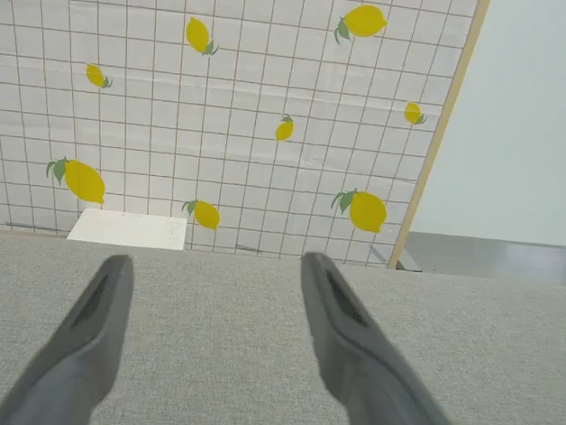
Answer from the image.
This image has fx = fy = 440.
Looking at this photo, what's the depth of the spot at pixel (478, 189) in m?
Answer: 1.194 metres
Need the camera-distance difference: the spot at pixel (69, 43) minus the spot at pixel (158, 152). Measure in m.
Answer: -0.115 metres
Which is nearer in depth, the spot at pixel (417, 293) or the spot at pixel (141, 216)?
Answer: the spot at pixel (417, 293)
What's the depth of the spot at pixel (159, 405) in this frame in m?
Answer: 0.241 metres
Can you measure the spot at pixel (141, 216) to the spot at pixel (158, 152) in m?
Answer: 0.145 metres
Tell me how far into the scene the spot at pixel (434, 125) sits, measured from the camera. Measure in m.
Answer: 0.907 metres
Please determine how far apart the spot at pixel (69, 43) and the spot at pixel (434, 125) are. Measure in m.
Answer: 0.690 metres
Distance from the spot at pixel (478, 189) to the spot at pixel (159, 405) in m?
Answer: 1.109 metres
